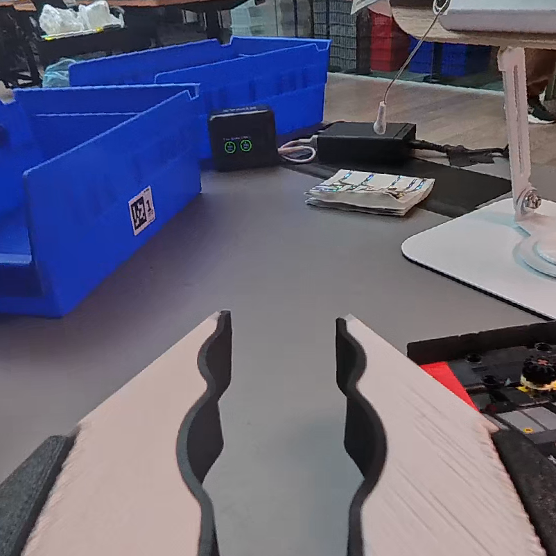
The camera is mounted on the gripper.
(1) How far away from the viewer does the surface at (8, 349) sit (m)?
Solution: approximately 0.367 m
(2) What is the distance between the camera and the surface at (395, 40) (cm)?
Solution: approximately 522.0 cm
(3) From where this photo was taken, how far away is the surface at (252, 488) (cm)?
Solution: approximately 24.2 cm
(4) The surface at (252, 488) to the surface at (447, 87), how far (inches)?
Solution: approximately 188.4 in
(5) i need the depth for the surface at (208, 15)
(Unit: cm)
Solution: approximately 348.2 cm
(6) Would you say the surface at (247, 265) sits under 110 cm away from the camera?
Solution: yes
